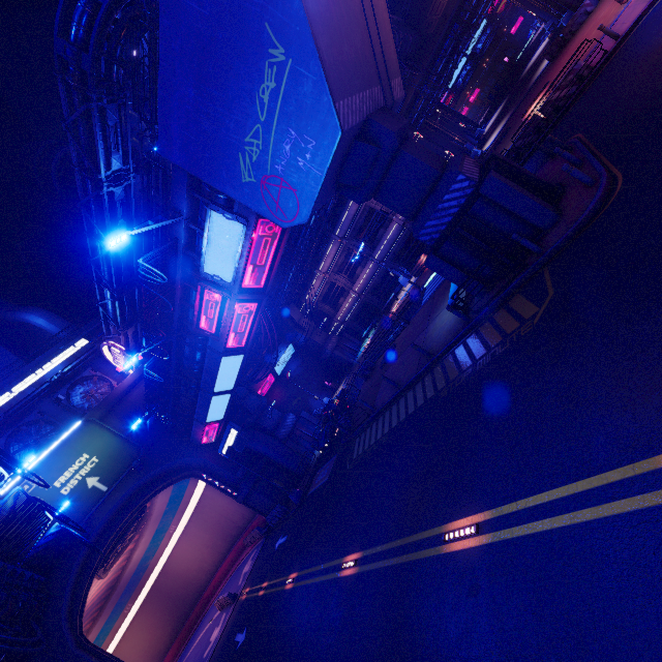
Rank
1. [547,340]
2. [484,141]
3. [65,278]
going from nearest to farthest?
[547,340] → [484,141] → [65,278]

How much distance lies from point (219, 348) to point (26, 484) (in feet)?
61.6

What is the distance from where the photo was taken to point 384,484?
12914mm

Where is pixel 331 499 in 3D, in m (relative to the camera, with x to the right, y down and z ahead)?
(0.03, 9.33, 18.38)

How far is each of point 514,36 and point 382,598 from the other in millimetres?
88221

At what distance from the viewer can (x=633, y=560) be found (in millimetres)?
4340

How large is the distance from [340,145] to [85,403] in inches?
1307

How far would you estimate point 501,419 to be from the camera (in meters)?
8.45

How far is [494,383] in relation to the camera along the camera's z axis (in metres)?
9.62

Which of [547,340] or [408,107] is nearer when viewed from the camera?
[547,340]

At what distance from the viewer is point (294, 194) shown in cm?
1134

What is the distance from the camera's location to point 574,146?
13227 millimetres

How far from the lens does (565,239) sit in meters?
10.1

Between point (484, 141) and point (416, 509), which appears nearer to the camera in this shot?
point (416, 509)

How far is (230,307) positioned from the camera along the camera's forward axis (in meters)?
16.6

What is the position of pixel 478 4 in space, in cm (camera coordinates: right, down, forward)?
(1294, -2865, 2906)

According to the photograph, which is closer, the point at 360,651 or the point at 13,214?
the point at 360,651

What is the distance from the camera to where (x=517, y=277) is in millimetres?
11531

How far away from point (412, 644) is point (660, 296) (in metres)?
8.61

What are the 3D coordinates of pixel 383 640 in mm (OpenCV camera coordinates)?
(1264, 7495, 8008)

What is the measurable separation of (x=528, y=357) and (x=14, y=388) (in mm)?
37586

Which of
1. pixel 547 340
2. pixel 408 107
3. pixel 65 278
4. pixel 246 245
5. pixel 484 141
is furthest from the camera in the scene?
pixel 65 278

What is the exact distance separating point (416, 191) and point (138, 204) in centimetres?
4099
